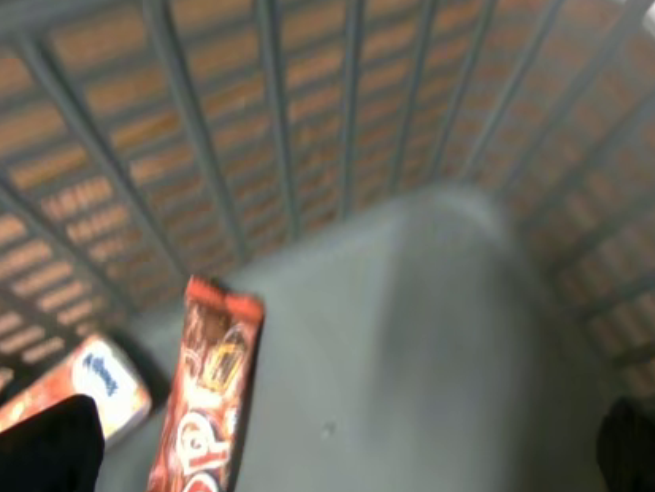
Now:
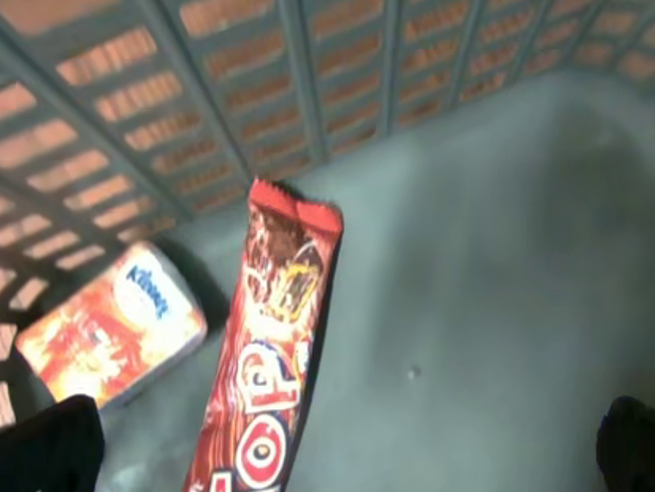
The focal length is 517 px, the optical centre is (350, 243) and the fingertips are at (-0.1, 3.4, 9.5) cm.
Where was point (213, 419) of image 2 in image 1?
[156, 484]
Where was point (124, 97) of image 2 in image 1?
[88, 224]
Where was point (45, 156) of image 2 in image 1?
[25, 268]
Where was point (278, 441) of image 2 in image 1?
out of view
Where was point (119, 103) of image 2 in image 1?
[84, 229]
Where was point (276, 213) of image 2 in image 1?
[208, 304]
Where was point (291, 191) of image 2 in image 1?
[220, 286]
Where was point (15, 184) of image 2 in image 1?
[0, 290]
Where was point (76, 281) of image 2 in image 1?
[37, 372]
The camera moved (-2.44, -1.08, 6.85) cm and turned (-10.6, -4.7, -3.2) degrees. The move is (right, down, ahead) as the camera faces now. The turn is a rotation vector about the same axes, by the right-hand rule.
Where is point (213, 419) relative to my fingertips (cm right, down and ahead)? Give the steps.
In image 1: (156, 484)
Lens distortion: small
Corrected for the turn = (156, 484) rotated by (10.6, 4.7, 3.2) degrees = (204, 362)
Parallax in y = 362 - 419 = -57 px
Pixels from centre = 362 - 243 = 119 px
Depth = (focal length * move down - pixels from centre * move ahead) / parallax = (517 * (-1.08) - 119 * 6.85) / (-57) = (-558.36 - 815.15) / (-57) = -1373.51 / (-57) = 24.1 cm
Right of the camera = (x - centre x) * depth / focal length = (213 - 350) * 24.1 / 517 = -6.4 cm
Down from the camera = (y - centre y) * depth / focal length = (419 - 243) * 24.1 / 517 = 8.2 cm
Offset = (right, down, depth) - fingertips = (-6.4, 8.2, 24.1) - (-0.1, 3.4, 9.5) = (-6.3, 4.8, 14.6) cm
Between the fingers? no
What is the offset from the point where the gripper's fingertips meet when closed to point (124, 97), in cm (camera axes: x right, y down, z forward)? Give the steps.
In image 1: (88, 224)
Lens distortion: small
Corrected for the turn = (88, 224) rotated by (10.6, 4.7, 3.2) degrees = (137, 116)
Parallax in y = 116 - 97 = 19 px
Pixels from centre = 116 - 243 = -127 px
Depth = (focal length * move down - pixels from centre * move ahead) / parallax = (517 * (-1.08) - (-127) * 6.85) / 19 = (-558.36 - (-869.95)) / 19 = 311.59 / 19 = 16.4 cm
Right of the camera = (x - centre x) * depth / focal length = (124 - 350) * 16.4 / 517 = -7.2 cm
Down from the camera = (y - centre y) * depth / focal length = (97 - 243) * 16.4 / 517 = -4.6 cm
Offset = (right, down, depth) - fingertips = (-7.2, -4.6, 16.4) - (-0.1, 3.4, 9.5) = (-7.1, -8.0, 6.9) cm
Between the fingers? no
